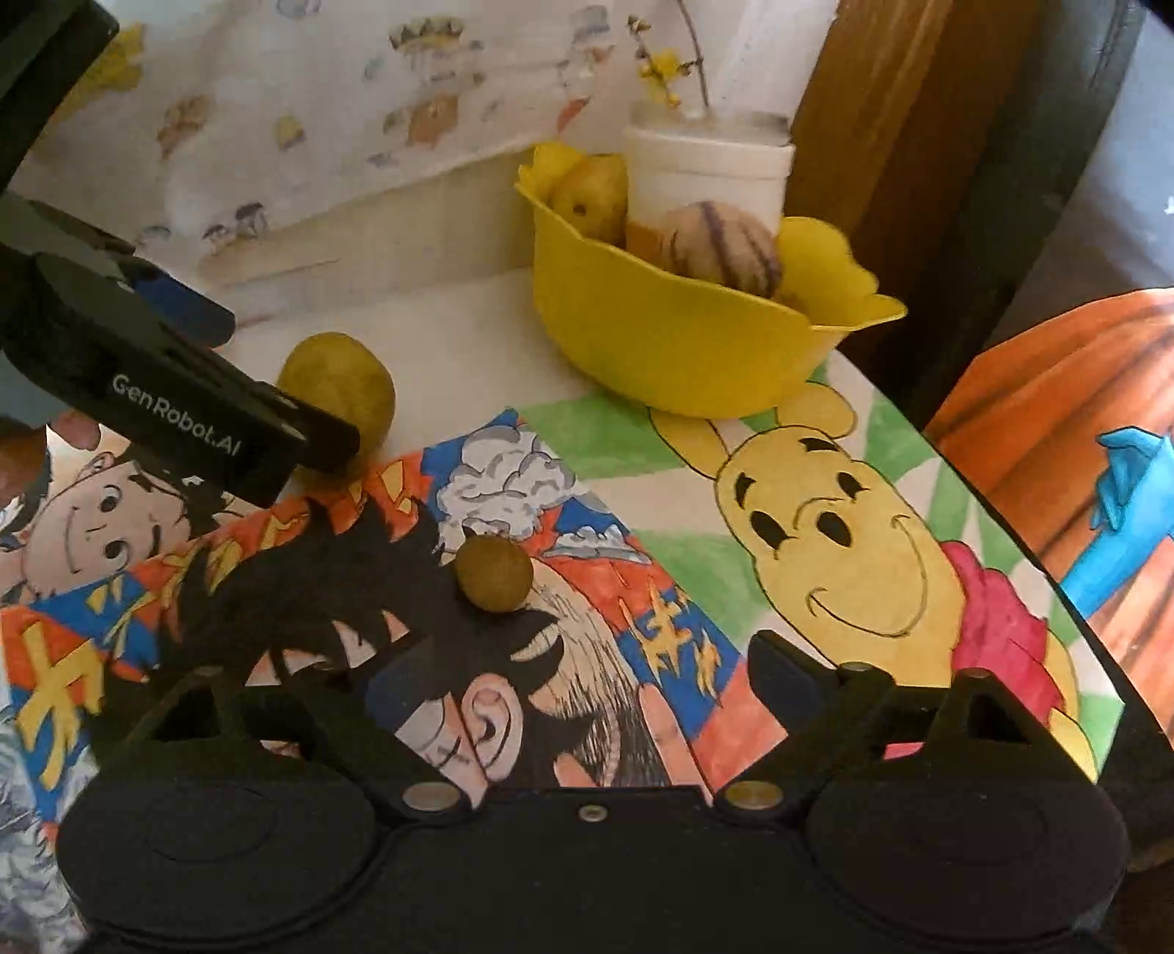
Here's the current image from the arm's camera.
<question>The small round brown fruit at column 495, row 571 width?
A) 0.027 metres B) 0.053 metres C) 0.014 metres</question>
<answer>A</answer>
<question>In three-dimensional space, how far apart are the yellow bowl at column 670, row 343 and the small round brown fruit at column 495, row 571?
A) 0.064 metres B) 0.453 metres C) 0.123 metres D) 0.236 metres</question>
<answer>C</answer>
